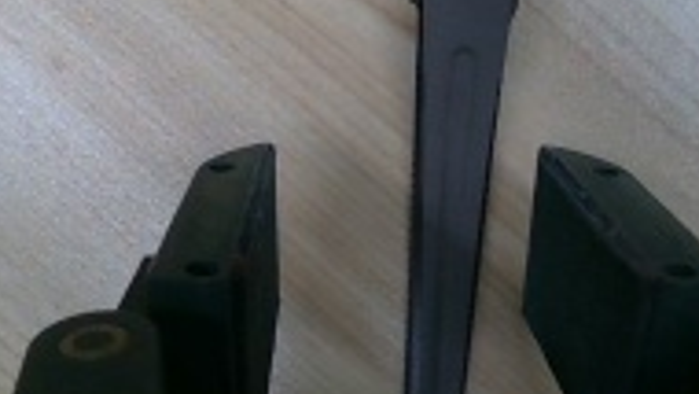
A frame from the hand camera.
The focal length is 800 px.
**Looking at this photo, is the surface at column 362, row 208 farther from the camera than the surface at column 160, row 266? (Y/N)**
Y

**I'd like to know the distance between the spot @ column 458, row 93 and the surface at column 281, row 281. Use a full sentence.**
The vector from the spot @ column 458, row 93 to the surface at column 281, row 281 has a length of 3.7 cm.

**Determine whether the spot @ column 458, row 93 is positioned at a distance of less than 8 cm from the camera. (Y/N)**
N

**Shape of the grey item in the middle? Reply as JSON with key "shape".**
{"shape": "long and narrow"}

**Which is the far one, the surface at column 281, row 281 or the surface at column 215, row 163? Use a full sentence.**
Of the surface at column 281, row 281 and the surface at column 215, row 163, the one sitting further away is the surface at column 281, row 281.

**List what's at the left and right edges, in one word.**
Gripper

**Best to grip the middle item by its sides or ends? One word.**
Sides

